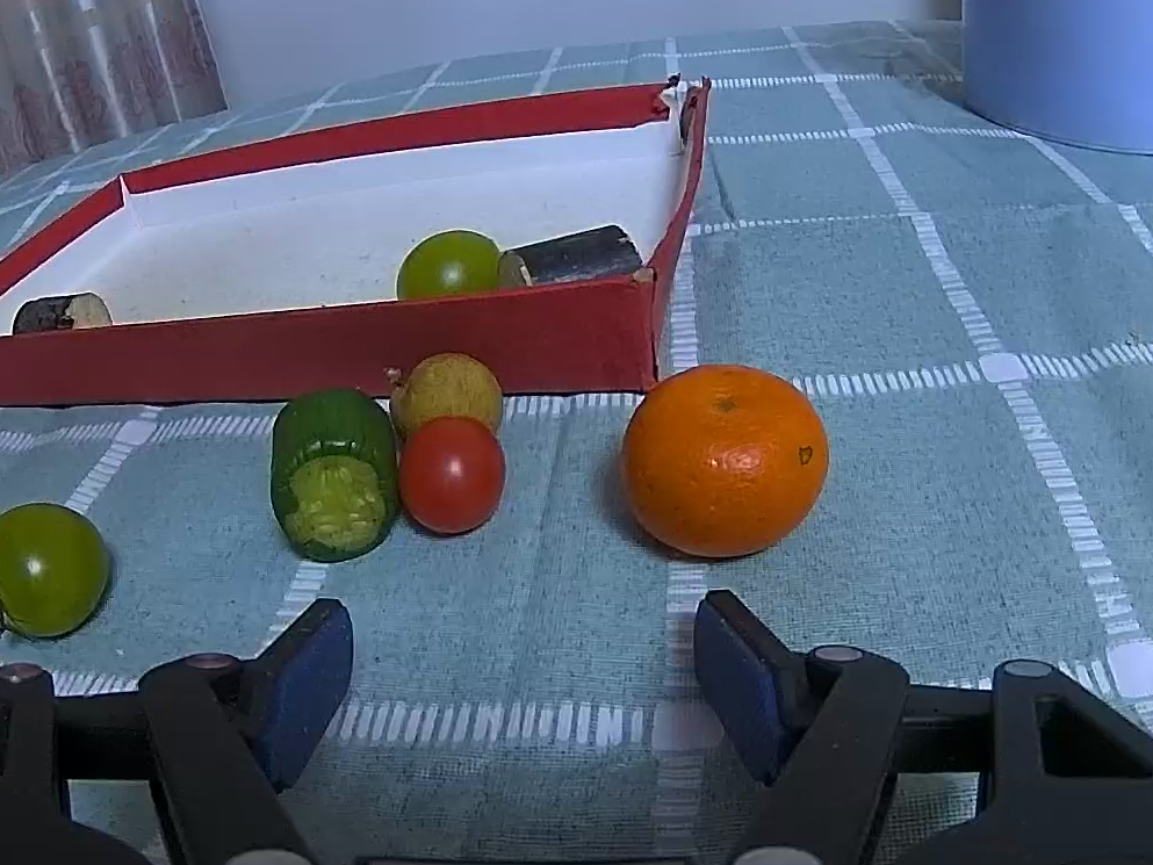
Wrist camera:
Suppose the small red tomato at (453, 470) and the green tomato at (41, 555) trade spots. Would the small red tomato at (453, 470) then be the one farther right in the image?
No
If the robot exchanged the positions of the green tomato at (41, 555) and the small red tomato at (453, 470), would the small red tomato at (453, 470) appear on the right or left of the green tomato at (41, 555)?
Left
